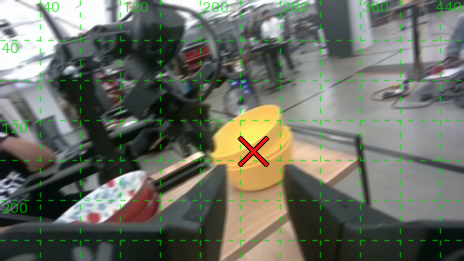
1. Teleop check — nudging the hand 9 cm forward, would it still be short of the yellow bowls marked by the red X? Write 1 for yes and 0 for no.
1
